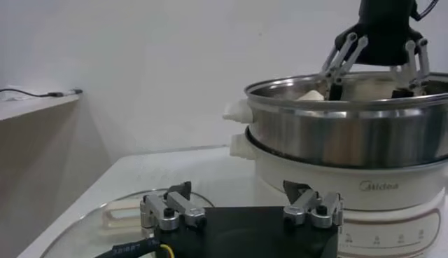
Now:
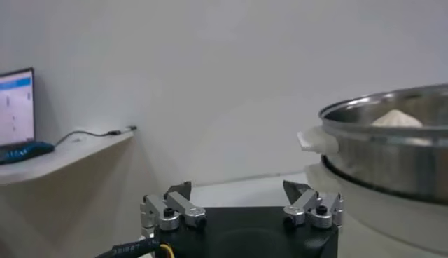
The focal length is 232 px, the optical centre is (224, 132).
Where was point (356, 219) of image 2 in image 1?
[262, 178]
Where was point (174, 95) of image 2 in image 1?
[123, 61]
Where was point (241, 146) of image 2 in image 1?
[189, 117]
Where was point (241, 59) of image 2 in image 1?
[191, 31]
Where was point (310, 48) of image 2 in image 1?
[258, 26]
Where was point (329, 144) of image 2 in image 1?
[245, 113]
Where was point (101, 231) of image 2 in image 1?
[44, 195]
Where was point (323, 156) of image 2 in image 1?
[247, 128]
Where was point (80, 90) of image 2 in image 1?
[14, 44]
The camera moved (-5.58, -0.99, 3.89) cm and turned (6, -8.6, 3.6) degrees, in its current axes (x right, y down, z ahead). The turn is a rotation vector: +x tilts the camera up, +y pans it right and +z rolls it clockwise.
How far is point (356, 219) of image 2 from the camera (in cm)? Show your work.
Match in image 1: (262, 178)
Lens distortion: small
Without the rotation = (262, 178) rotated by (-6, 8.6, -3.6) degrees = (304, 202)
Parallax in x = 304 − 356 = -52 px
Pixels from centre = 304 − 224 = 80 px
Depth = (focal length × move right − pixels from centre × move ahead) ÷ parallax = (232 × (-5.58) − 80 × 3.89) ÷ (-52) = (-1294.56 − 311.2) ÷ (-52) = -1605.76 ÷ (-52) = 30.9 cm
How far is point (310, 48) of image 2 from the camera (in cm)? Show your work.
Match in image 1: (258, 26)
Lens distortion: small
Without the rotation = (258, 26) rotated by (-6, 8.6, -3.6) degrees = (286, 48)
Parallax in x = 286 − 310 = -24 px
Pixels from centre = 286 − 224 = 62 px
Depth = (focal length × move right − pixels from centre × move ahead) ÷ parallax = (232 × (-5.58) − 62 × 3.89) ÷ (-24) = (-1294.56 − 241.18) ÷ (-24) = -1535.74 ÷ (-24) = 64.0 cm
